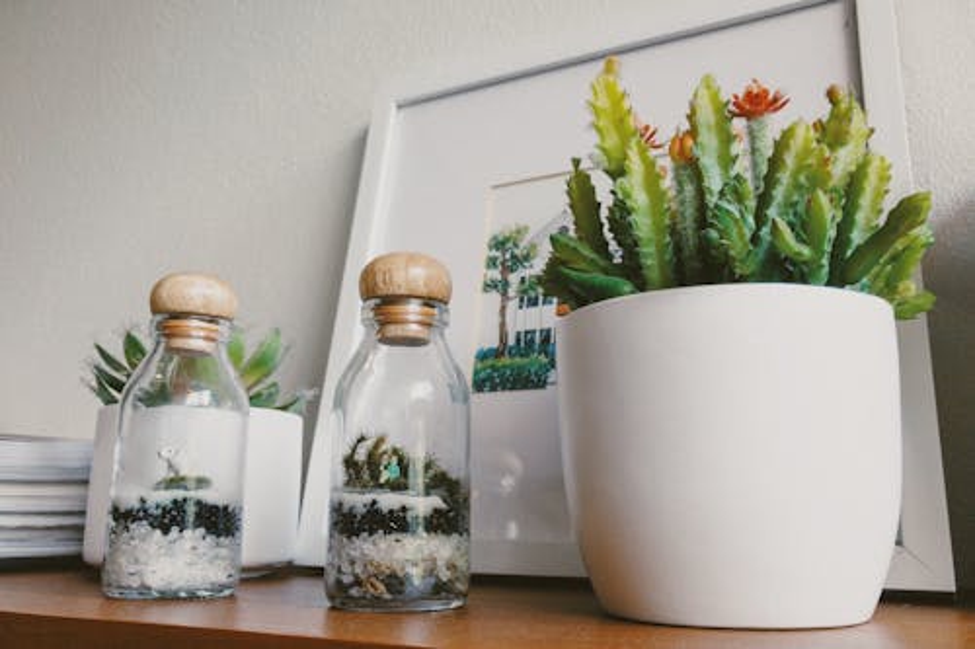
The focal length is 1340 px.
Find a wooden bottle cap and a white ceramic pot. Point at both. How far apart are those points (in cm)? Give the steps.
Wooden bottle cap: pixel (406, 277), depth ≈ 57.5 cm
White ceramic pot: pixel (734, 453), depth ≈ 49.8 cm
Offset in the image plane ≈ 14.3 cm
Depth offset = 57.5 - 49.8 = 7.7 cm
Total distance = sqrt(offset in the image plane^2 + depth offset^2) = sqrt(14.3^2 + 7.7^2) = 16.2 cm
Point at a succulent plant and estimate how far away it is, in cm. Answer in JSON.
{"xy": [738, 201], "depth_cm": 53.0}
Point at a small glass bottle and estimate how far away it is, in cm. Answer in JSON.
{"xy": [400, 449], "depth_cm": 57.5}
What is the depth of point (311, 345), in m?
0.845
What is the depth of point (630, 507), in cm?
51.3
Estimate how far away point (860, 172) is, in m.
0.540
